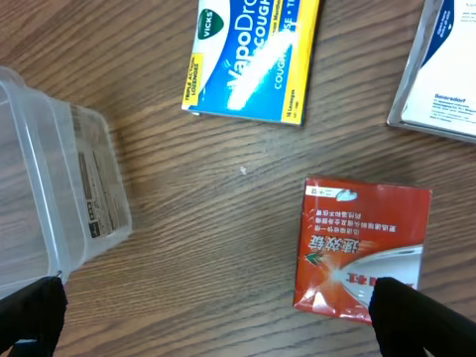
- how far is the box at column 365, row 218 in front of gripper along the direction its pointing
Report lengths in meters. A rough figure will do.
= 0.10
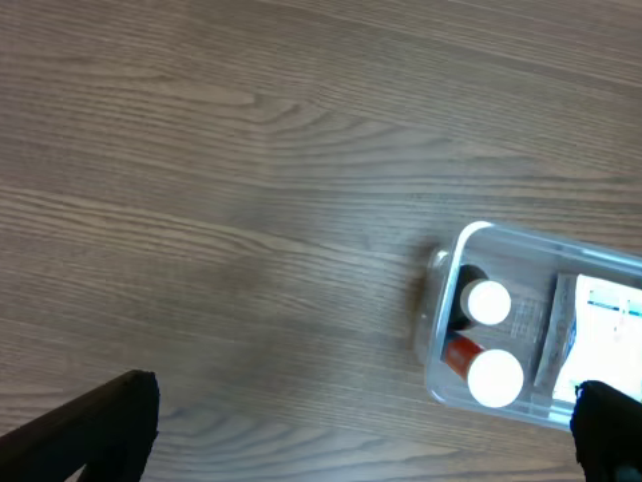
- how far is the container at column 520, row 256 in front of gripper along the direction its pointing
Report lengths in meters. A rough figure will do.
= 0.29
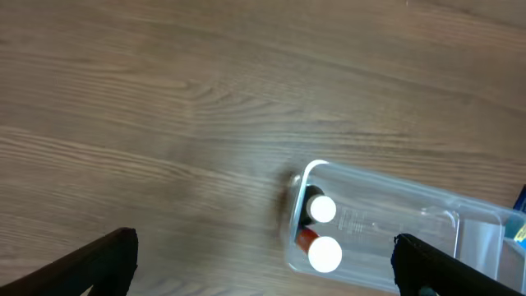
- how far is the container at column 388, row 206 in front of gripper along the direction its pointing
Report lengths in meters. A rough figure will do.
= 0.27
